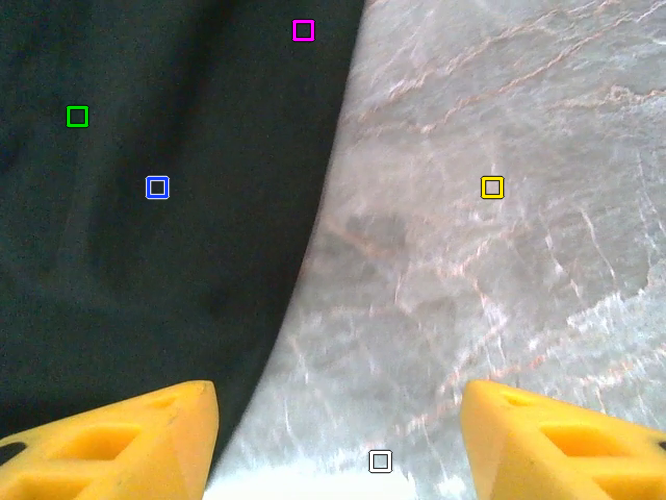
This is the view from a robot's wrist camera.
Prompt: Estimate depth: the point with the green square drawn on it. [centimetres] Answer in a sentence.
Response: The point with the green square drawn on it is at a depth of 14.9cm.

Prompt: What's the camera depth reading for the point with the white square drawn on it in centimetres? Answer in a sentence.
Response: The range from the camera to the point with the white square drawn on it is 14.5cm.

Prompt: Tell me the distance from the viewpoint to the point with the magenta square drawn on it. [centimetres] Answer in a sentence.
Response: From where the picture was taken, the point with the magenta square drawn on it is about 14.4cm away.

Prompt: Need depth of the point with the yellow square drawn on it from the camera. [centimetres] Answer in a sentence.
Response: From where the picture was taken, the point with the yellow square drawn on it is about 14.3cm away.

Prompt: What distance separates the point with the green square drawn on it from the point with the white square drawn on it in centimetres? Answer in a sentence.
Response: The distance separating the point with the green square drawn on it and the point with the white square drawn on it is roughly 16.8cm.

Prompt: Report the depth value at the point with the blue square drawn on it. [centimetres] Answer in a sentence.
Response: The camera is separated from the point with the blue square drawn on it by 14.8cm.

